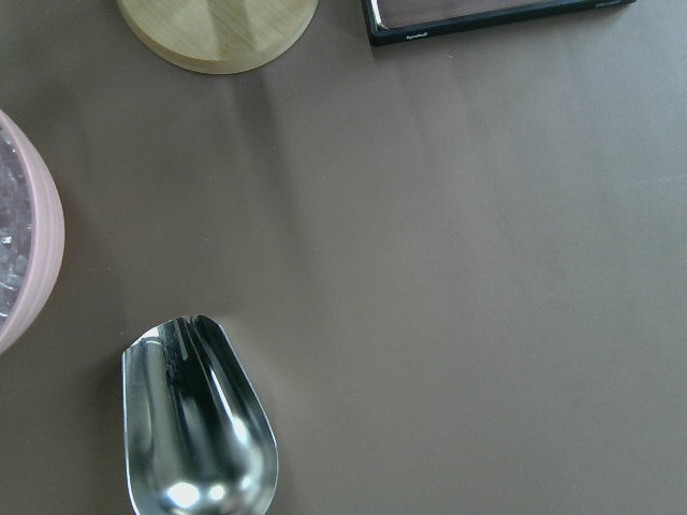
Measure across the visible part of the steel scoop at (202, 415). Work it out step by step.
Actual size: about 9.2 cm
Edge pixels: (125, 418), (264, 414)
Size in the image = sqrt((264 - 125)^2 + (418 - 414)^2) = 139 px
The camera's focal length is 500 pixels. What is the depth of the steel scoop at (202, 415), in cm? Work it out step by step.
Depth = focal length * actual size / size in the image = 500 * 9.2 / 139 = 33.1 cm
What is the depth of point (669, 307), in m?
0.372
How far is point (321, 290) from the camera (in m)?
0.363
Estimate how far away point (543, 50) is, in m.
0.376
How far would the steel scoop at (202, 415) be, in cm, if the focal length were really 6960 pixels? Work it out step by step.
Depth = focal length * actual size / size in the image = 6960 * 9.2 / 139 = 460.7 cm
